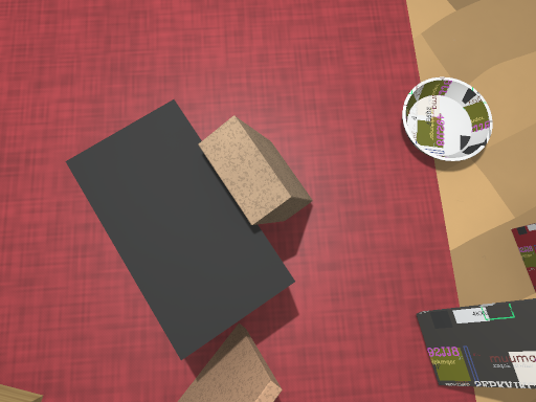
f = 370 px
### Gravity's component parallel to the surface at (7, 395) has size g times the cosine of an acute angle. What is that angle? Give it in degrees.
0

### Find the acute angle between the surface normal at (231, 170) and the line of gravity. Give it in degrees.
20

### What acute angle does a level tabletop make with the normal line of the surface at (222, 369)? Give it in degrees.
15

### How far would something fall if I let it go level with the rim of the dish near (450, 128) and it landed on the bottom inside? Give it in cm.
1.3

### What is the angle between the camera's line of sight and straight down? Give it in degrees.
13

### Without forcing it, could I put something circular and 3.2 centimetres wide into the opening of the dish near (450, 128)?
Yep.

